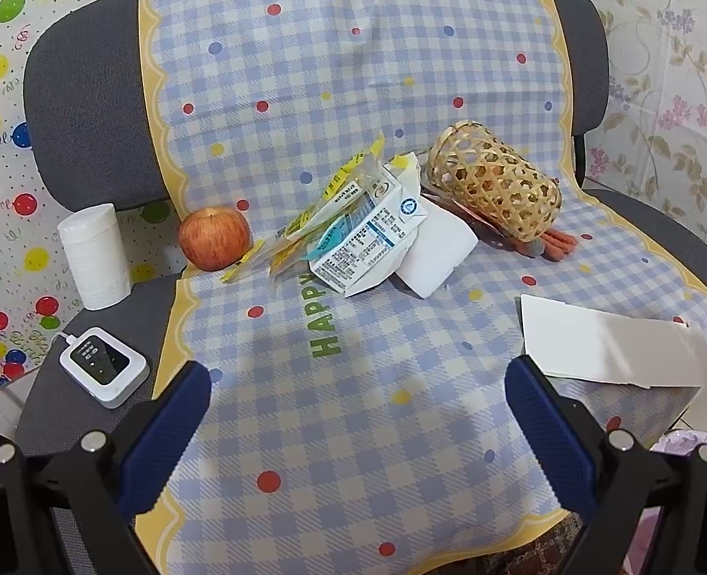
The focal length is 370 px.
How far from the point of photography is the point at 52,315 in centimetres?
49.3

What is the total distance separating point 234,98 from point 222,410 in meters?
0.31

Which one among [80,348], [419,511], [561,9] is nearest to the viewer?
[419,511]

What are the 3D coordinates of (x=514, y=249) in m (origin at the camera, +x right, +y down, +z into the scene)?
(0.176, -0.040, 0.374)

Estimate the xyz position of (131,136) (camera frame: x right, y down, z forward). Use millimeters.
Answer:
(-253, -166, 334)

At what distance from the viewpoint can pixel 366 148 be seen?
42.2 cm

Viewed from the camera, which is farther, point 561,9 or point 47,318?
point 47,318

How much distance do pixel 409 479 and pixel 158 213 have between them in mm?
541

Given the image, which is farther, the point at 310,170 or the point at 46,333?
the point at 46,333

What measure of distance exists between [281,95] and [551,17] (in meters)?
0.43

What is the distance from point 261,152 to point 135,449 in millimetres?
378

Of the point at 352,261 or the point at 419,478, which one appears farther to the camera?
the point at 352,261

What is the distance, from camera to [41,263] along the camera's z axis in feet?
1.46

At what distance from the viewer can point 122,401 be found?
0.26m

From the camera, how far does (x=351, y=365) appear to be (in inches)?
10.76

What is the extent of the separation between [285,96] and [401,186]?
182mm

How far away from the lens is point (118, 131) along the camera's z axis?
32.6 cm

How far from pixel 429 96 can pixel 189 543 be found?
1.654ft

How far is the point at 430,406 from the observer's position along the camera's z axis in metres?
0.23

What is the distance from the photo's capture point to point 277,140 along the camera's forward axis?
1.260 feet

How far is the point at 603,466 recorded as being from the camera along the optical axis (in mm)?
60

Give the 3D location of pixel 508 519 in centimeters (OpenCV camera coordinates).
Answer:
(10.5, 16.1, 19.9)

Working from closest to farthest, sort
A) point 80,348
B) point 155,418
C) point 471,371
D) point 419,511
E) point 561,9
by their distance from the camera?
point 155,418 < point 419,511 < point 471,371 < point 80,348 < point 561,9
